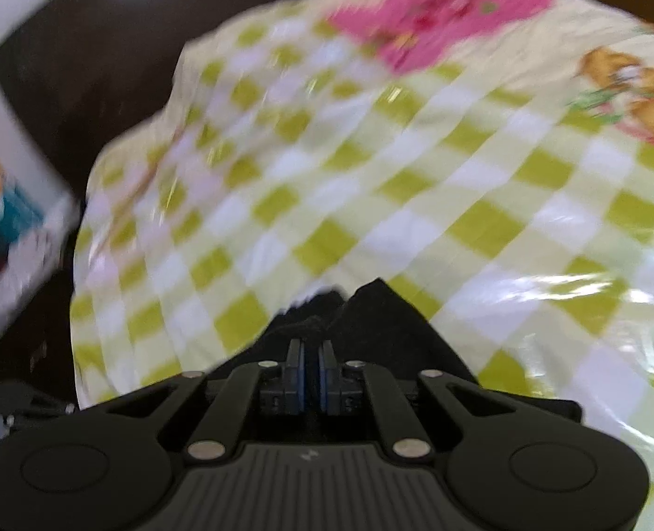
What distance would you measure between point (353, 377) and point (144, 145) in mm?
760

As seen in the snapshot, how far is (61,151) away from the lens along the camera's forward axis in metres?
0.655

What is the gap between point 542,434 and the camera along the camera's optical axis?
0.056m

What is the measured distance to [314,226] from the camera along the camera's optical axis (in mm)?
369

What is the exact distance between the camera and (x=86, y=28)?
54.5cm

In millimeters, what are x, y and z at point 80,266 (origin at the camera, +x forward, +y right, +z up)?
(528, -452, -1)

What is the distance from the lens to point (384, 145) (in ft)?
1.399

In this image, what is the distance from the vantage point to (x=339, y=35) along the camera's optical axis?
0.573 m

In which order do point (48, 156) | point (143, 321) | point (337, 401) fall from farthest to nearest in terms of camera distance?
1. point (48, 156)
2. point (143, 321)
3. point (337, 401)

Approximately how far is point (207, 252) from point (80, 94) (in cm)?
62.7

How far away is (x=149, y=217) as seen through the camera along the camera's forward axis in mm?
534

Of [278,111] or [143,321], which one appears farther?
[278,111]

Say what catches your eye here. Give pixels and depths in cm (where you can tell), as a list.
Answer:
- pants (373,320)
- dark headboard (78,68): 58.4 cm

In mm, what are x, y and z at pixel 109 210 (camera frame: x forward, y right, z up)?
(579, -420, 109)

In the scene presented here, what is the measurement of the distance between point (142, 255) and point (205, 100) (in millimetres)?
338

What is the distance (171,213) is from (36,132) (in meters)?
0.544

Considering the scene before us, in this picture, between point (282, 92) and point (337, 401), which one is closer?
point (337, 401)

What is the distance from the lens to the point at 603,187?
0.846 ft
